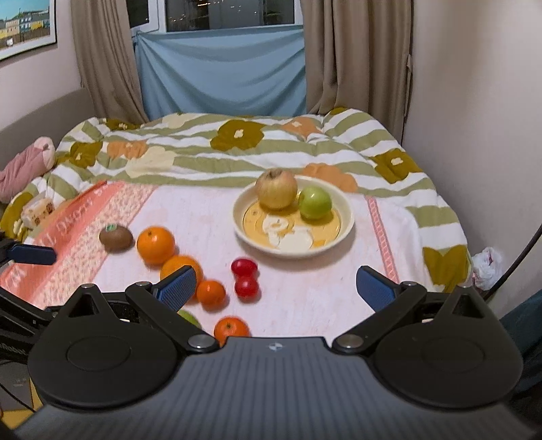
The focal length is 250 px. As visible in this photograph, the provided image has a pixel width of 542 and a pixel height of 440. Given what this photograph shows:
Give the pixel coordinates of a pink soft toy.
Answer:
[24, 166]

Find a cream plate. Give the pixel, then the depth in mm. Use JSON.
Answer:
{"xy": [342, 234], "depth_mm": 365}

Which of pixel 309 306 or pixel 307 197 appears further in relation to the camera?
pixel 307 197

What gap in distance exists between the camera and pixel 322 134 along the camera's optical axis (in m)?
1.212

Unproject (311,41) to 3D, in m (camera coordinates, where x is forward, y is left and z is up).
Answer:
(1.122, -0.196, 0.896)

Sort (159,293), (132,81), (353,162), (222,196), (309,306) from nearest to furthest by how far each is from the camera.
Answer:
(159,293) < (309,306) < (222,196) < (353,162) < (132,81)

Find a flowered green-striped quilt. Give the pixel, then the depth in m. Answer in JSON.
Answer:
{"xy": [237, 149], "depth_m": 1.023}

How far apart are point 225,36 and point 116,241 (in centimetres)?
147.0

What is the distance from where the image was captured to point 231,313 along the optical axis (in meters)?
0.291

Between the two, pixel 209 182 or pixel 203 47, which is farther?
pixel 203 47

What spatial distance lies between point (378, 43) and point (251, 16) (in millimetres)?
788

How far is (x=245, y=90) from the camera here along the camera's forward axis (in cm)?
150.4

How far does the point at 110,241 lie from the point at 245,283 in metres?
0.246

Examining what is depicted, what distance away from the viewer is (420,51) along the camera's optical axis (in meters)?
0.999

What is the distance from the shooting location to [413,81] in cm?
115.7

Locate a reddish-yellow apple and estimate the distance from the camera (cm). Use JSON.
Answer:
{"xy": [276, 189], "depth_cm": 40.4}

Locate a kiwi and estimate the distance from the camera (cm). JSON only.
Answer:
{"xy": [116, 238], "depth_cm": 35.5}

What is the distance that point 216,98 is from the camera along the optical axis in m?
1.533

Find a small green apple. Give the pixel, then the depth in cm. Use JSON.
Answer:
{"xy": [315, 202], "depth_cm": 39.5}

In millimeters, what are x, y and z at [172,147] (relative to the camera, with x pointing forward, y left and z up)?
(1077, 475, 287)

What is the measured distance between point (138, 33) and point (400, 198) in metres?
1.826

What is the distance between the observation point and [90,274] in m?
0.324

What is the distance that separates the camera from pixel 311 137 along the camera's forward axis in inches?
45.01
